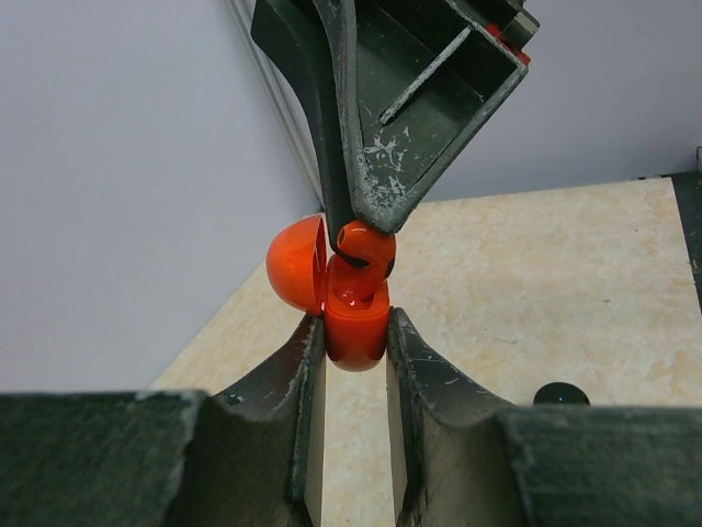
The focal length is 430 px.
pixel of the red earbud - (368, 244)
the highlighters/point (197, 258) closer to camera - not in frame
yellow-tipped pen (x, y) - not visible
